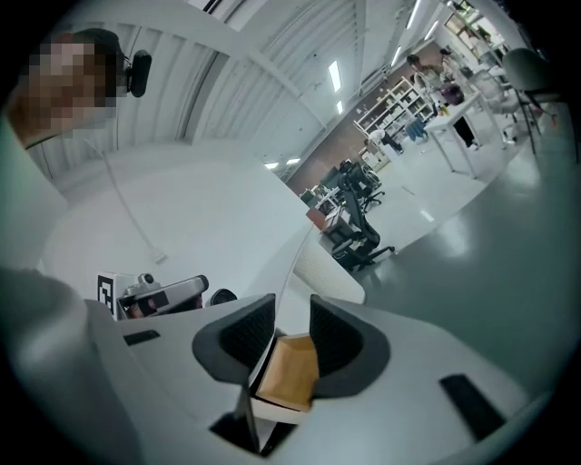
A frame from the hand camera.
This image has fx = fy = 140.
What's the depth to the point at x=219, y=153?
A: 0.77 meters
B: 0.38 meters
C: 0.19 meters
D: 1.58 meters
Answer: D
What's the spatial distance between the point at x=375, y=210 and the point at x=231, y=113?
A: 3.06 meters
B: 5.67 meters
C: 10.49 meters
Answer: A
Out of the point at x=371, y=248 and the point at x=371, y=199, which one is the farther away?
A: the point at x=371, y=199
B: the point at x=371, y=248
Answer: A
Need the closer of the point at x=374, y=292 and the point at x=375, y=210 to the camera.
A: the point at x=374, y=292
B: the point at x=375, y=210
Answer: A
